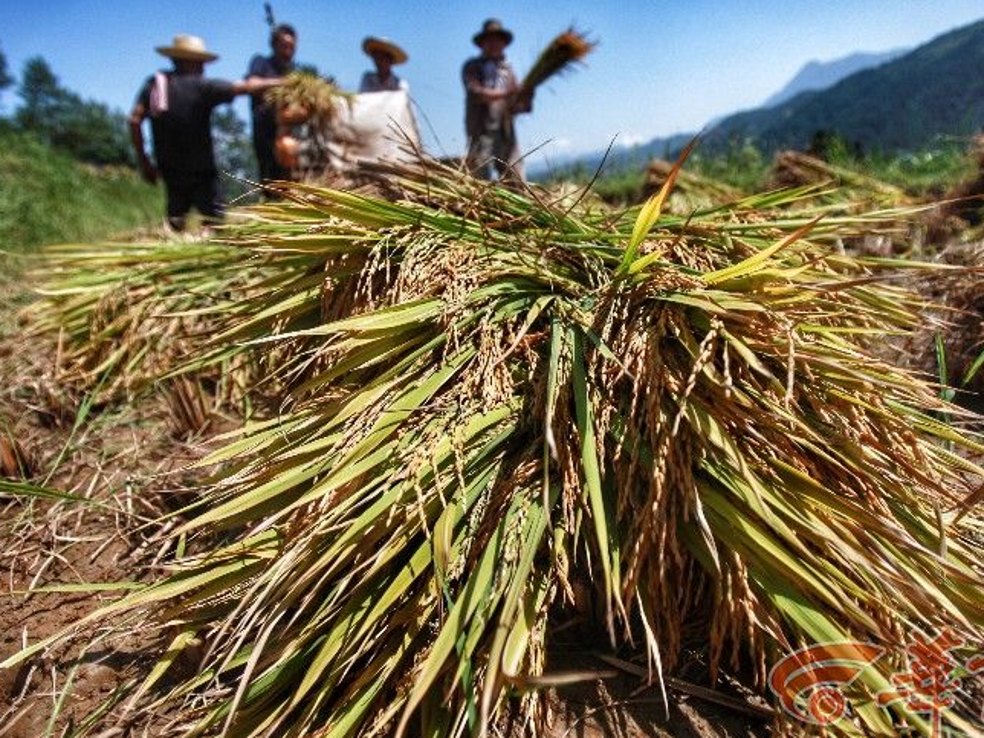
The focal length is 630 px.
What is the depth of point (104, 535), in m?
2.431
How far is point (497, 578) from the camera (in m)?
1.814
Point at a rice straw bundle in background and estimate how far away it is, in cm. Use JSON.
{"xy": [306, 100], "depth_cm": 453.2}
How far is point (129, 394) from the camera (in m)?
2.983
